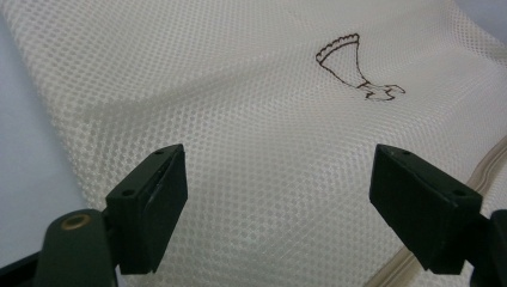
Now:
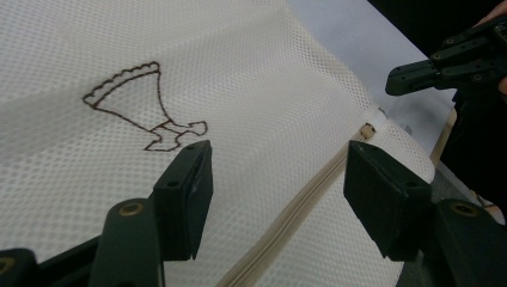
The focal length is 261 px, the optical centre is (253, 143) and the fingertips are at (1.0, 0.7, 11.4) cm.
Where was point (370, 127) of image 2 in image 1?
out of view
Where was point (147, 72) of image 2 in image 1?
[351, 41]
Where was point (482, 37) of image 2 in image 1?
out of view
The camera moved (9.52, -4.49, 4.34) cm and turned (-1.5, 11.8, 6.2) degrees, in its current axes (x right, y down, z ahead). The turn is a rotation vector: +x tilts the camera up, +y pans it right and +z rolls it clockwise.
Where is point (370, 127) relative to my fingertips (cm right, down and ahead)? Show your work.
Match in image 1: out of view, so can't triangulate
Depth ≈ 25.0 cm
Right of the camera = (x - centre x) · depth / focal length = (370 - 253) · 25.0 / 261 = 11.2 cm
Down from the camera = (y - centre y) · depth / focal length = (127 - 143) · 25.0 / 261 = -1.5 cm
From the fingertips = (right, down, depth) - fingertips = (11.2, -1.5, 25.0) - (1.0, 0.7, 11.4) = (10.2, -2.2, 13.6) cm
If I closed now, would that point be between the fingertips? no
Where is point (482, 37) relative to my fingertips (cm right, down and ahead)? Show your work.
Match in image 1: out of view, so can't triangulate
Depth ≈ 23.0 cm
Right of the camera ≈ 20.4 cm
Down from the camera ≈ -9.5 cm
From the fingertips = (right, down, depth) - fingertips = (20.4, -9.5, 23.0) - (1.0, 0.7, 11.4) = (19.4, -10.2, 11.6) cm
If I closed now, would that point be between the fingertips? no
